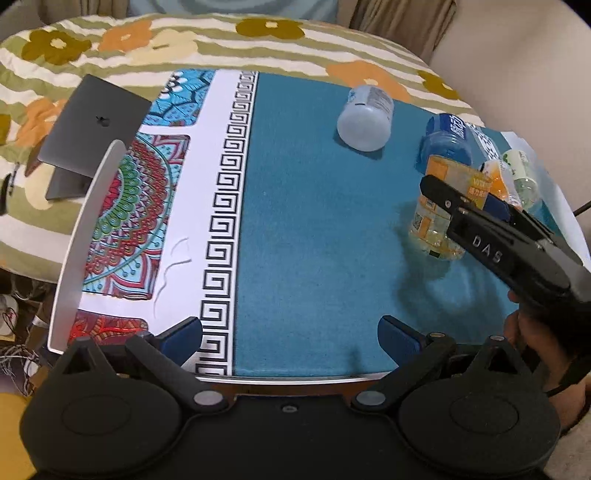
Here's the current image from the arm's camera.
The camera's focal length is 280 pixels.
Given pixel (x=97, y=355) and pixel (x=194, y=295), return the one closer to the camera. Answer: Pretty sure it's pixel (x=97, y=355).
What's the camera depth reading for pixel (x=450, y=247)? Measure in inches. Round it. Answer: Looks like 7 inches.
distance from camera to pixel (x=205, y=357)? Measure in inches. Round it. Answer: Maybe 7 inches.
